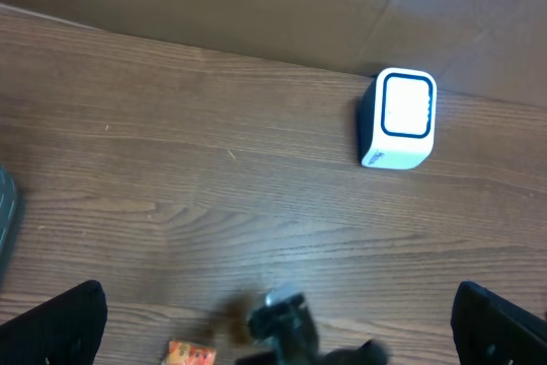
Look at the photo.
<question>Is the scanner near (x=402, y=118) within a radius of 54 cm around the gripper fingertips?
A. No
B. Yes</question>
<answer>B. Yes</answer>
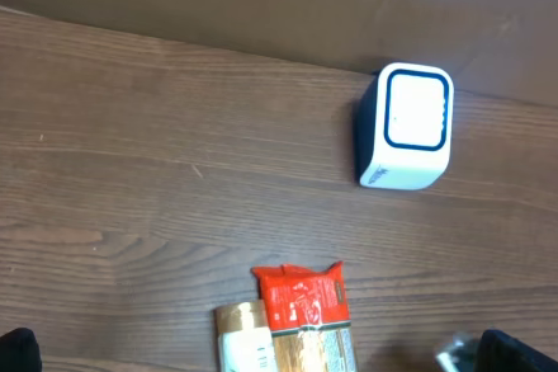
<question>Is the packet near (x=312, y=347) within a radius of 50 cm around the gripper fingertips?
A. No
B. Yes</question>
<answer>B. Yes</answer>
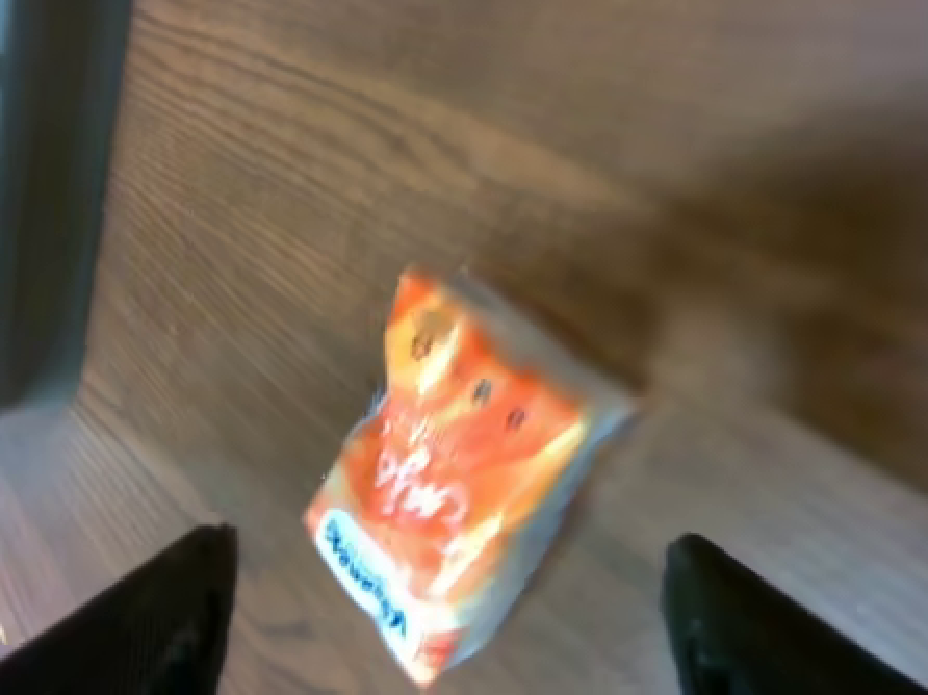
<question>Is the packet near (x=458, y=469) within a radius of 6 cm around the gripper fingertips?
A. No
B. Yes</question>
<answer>B. Yes</answer>
